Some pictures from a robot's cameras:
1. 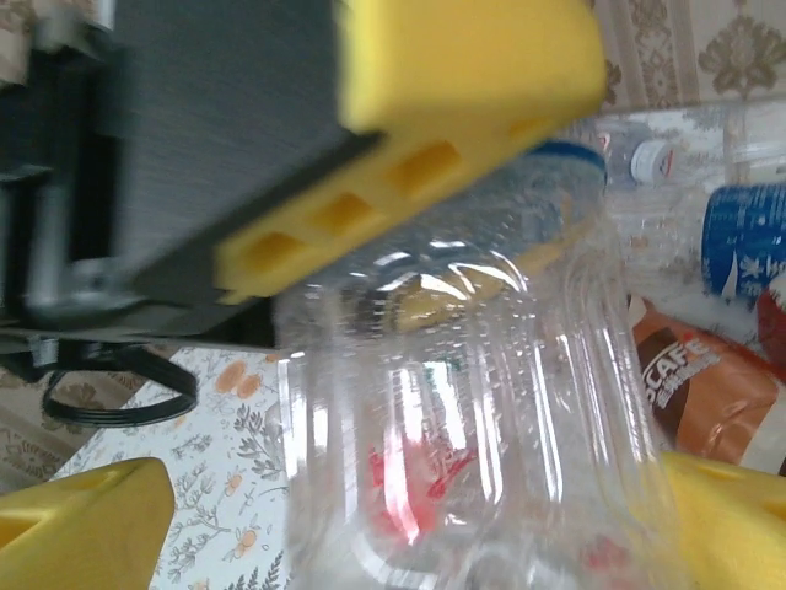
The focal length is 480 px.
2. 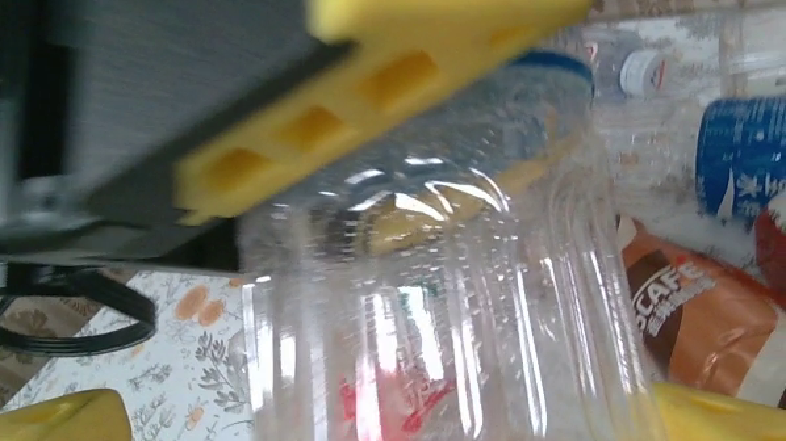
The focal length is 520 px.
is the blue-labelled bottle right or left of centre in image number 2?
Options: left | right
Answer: right
